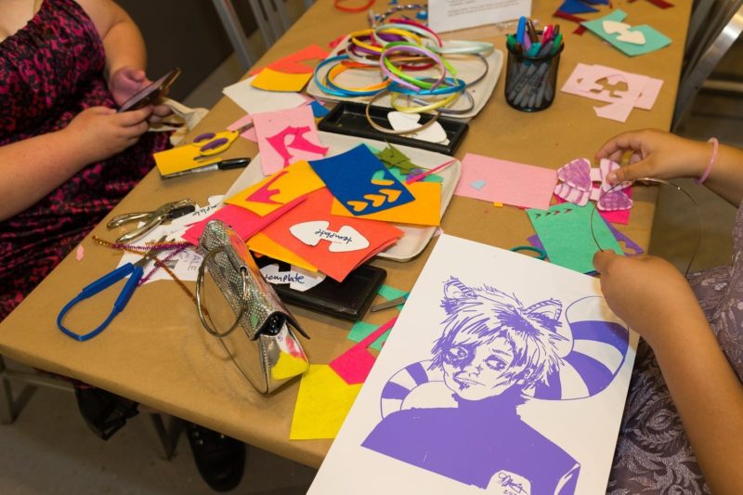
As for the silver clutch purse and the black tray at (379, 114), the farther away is the black tray.
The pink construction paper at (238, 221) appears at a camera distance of 45.9 inches.
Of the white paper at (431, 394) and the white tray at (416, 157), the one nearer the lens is the white paper.
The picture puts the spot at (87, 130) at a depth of 54.2 inches.
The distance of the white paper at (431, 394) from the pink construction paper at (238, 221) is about 15.5 inches.
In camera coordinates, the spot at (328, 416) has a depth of 38.1 inches.
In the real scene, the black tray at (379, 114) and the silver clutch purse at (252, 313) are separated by 20.9 inches, point to point.
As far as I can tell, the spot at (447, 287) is 42.5 inches from the camera.
